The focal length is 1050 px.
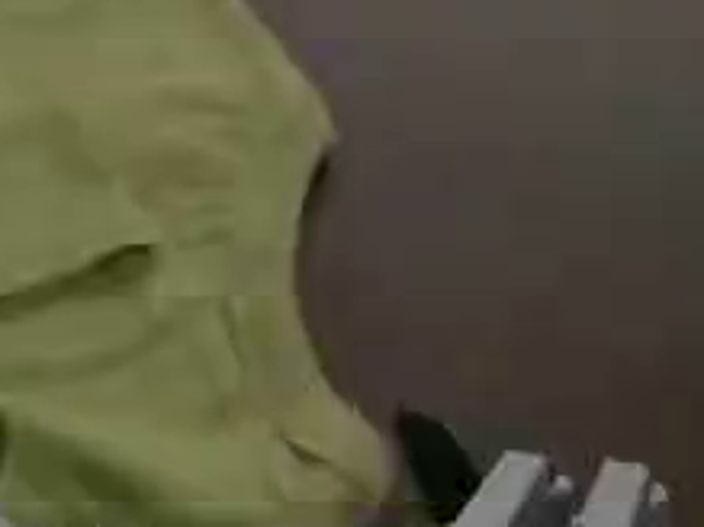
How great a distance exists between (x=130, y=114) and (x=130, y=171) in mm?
32

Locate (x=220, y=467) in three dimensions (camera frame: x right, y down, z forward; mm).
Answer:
(-32, 49, 254)

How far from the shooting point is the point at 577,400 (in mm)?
281

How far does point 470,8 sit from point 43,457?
26.4 cm

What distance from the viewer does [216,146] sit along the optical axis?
344mm

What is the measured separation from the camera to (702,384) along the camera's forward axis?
29.1 cm

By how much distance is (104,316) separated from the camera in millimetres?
286

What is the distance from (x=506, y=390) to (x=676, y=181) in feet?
0.38

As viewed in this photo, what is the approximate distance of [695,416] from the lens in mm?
283

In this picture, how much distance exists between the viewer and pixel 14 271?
29.0 centimetres

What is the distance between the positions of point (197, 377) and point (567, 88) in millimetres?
190

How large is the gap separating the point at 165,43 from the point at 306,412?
17.9 centimetres

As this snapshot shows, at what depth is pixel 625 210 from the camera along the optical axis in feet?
1.12

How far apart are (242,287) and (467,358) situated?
0.06 metres

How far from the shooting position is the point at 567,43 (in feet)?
1.37

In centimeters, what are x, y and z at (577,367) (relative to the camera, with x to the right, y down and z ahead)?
(5.6, 2.6, 28.9)

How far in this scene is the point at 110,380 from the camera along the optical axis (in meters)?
0.27

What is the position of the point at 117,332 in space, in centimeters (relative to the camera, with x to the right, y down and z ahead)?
(-6.4, 1.9, 28.1)
